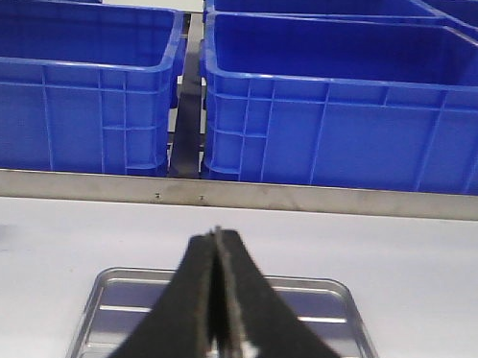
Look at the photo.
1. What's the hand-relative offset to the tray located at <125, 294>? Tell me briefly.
It needs 7.6 cm to the left, 20.8 cm down and 25.1 cm forward.
